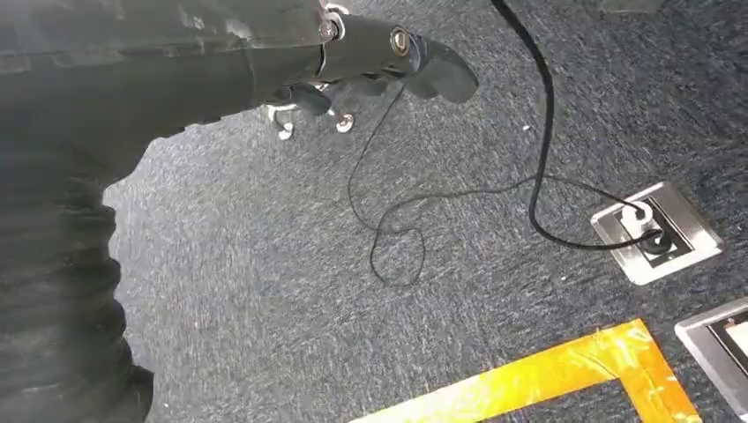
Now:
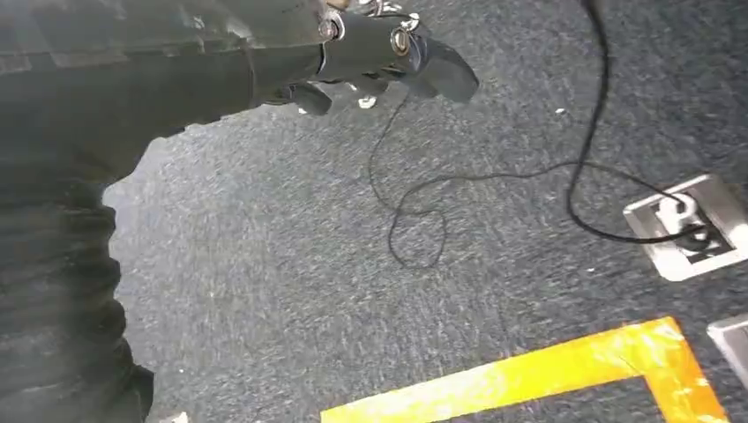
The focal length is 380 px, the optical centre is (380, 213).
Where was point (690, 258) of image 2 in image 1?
[652, 262]
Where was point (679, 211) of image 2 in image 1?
[639, 217]
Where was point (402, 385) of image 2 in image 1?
[390, 404]
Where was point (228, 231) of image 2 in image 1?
[212, 259]
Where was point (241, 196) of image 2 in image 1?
[223, 223]
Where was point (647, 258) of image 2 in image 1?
[614, 264]
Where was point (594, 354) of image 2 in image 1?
[571, 360]
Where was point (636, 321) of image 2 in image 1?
[608, 325]
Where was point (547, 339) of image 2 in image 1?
[527, 349]
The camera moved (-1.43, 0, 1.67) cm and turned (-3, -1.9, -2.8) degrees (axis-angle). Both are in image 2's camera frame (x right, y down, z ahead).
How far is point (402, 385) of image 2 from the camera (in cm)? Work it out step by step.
Same point in image 1: (390, 404)
Lens distortion: small
Corrected for the turn = (390, 404) rotated by (3, 1.9, 2.8) degrees = (394, 380)
Parallax in x = 394 - 402 = -8 px, too small to triangulate
Estimated depth ≈ 63.7 cm
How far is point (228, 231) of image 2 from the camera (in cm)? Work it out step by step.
Same point in image 1: (212, 259)
Lens distortion: small
Corrected for the turn = (212, 259) rotated by (3, 1.9, 2.8) degrees = (226, 231)
Parallax in x = 226 - 228 = -2 px, too small to triangulate
Estimated depth ≈ 102.4 cm
